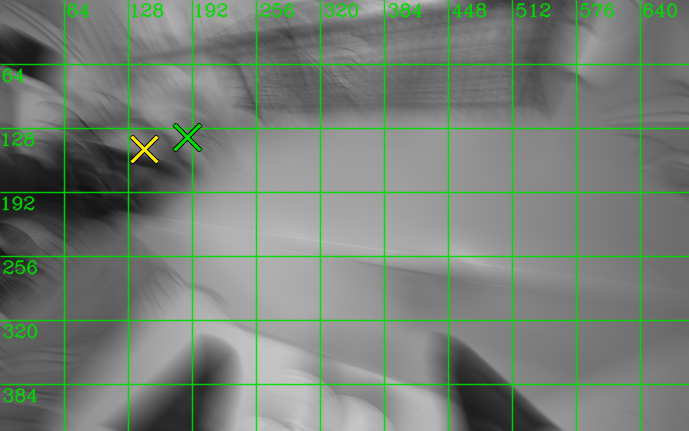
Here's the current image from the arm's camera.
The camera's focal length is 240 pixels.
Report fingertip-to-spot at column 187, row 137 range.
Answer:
roughly 12.4 in
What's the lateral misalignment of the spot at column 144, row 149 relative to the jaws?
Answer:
Probably 7.9 in left.
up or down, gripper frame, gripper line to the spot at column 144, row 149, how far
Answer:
1.1 in up in the tool frame.
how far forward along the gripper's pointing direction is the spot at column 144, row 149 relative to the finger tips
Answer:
That'd be 8.1 in.
